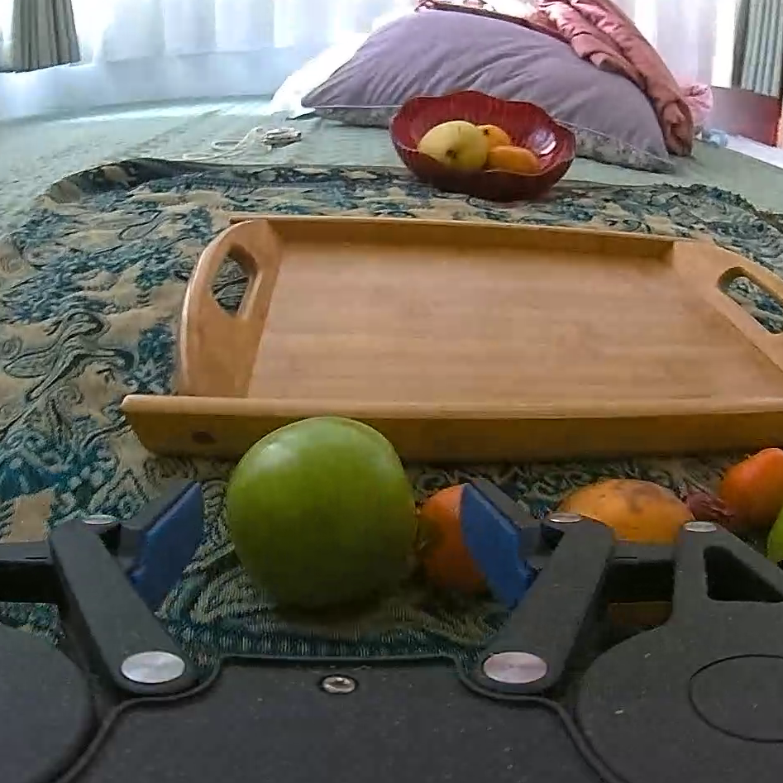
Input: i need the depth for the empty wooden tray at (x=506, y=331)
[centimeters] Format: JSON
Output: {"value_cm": 32.3}
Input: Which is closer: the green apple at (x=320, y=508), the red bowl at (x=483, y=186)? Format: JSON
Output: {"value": "green apple"}
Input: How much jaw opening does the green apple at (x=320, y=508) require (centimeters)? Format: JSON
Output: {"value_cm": 5.3}
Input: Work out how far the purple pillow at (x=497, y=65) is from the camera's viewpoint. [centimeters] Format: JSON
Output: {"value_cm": 99.0}
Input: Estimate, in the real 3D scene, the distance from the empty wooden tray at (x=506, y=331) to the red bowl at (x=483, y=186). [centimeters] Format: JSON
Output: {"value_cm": 32.9}
